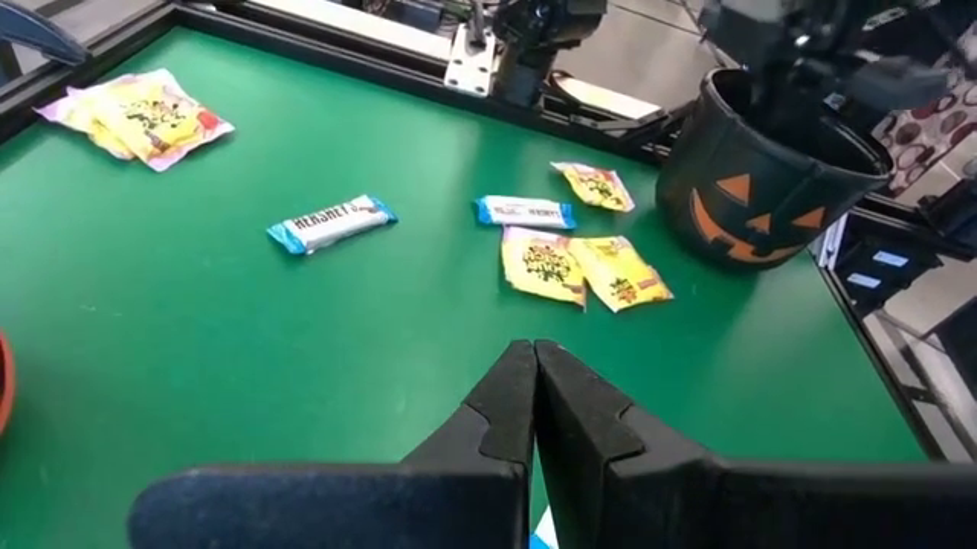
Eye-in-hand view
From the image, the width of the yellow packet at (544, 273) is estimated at 68 mm.
